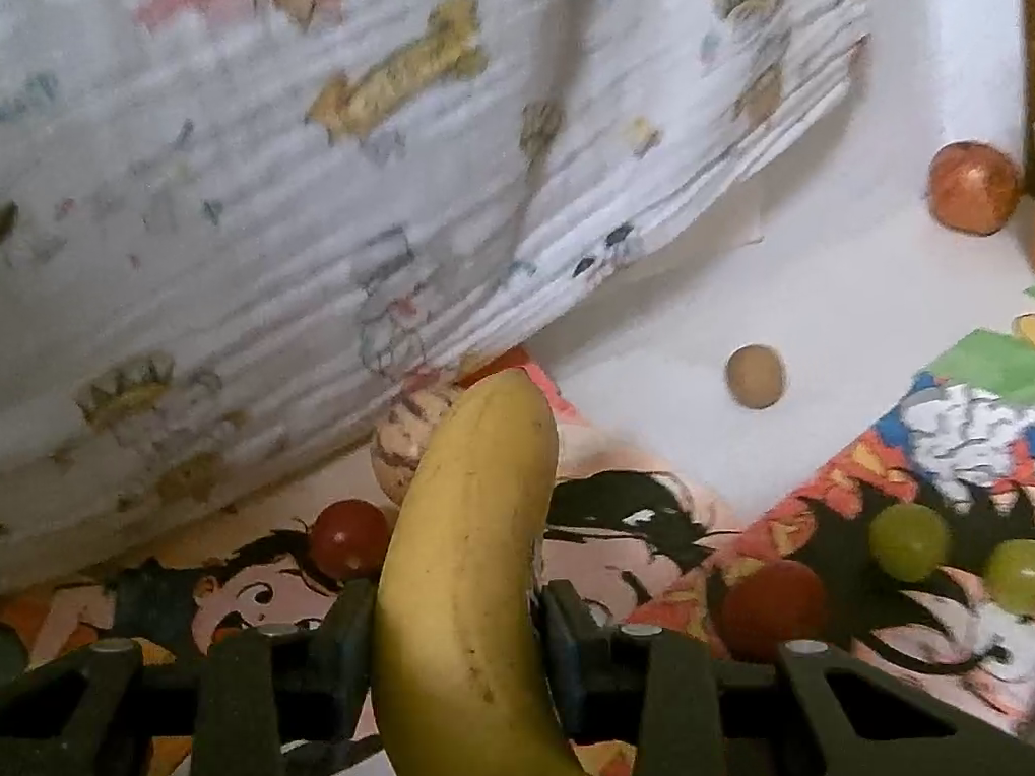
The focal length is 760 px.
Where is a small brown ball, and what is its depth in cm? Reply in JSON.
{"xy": [755, 375], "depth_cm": 30.3}
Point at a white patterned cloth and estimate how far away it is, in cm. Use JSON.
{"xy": [249, 70], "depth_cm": 21.7}
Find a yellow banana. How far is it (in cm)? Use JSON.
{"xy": [464, 580], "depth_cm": 12.2}
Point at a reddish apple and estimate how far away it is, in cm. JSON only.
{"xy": [974, 187], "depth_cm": 37.8}
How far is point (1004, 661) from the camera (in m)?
0.176
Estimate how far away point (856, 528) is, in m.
0.238
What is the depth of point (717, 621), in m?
0.221
